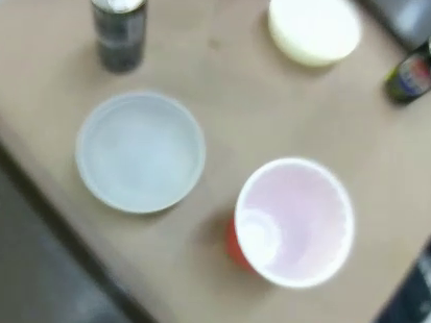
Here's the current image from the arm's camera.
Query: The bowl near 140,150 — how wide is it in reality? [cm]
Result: 11.6 centimetres
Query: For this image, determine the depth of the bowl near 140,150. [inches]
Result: 13.8 inches
